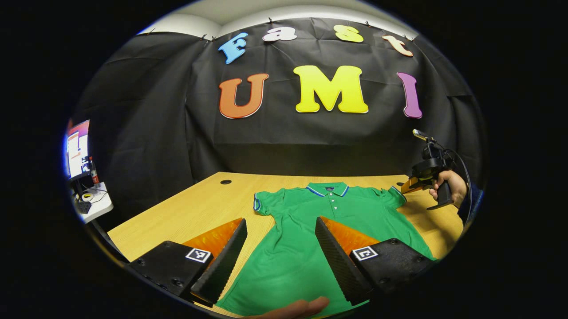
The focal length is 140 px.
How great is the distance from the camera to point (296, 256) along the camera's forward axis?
210 millimetres

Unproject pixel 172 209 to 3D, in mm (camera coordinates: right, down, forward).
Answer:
(-355, 168, 330)

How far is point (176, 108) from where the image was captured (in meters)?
0.61

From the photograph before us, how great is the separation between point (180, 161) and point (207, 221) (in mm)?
590

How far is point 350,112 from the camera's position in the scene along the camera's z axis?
542 millimetres

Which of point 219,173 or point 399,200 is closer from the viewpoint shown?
point 399,200

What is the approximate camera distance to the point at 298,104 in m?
0.60

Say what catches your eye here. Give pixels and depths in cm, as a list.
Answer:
- counter (195, 208): 36.0 cm
- green shirt (310, 226): 29.5 cm

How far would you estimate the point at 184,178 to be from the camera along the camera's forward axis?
71.4 cm

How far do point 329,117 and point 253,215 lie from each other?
53.2 centimetres

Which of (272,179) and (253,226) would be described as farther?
(272,179)

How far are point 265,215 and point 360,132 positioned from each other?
21.24 inches

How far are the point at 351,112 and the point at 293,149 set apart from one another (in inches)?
13.16

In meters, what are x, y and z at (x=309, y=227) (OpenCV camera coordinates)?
(0.061, 0.166, 0.293)

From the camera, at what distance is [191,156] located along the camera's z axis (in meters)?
0.74

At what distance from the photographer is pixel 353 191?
1.439 feet

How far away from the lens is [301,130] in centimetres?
61.4
